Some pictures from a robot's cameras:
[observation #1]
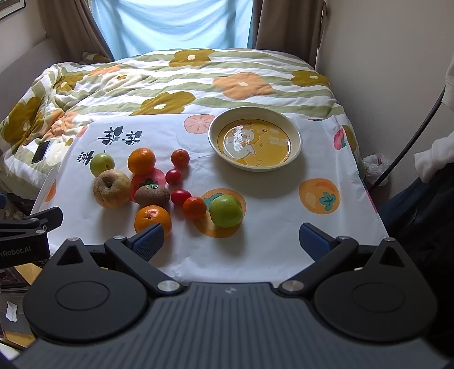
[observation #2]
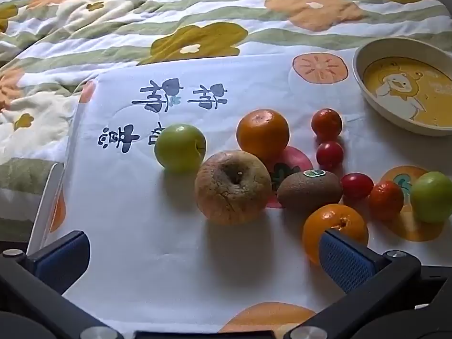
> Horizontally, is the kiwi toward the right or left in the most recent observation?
right
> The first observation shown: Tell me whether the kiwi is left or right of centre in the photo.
left
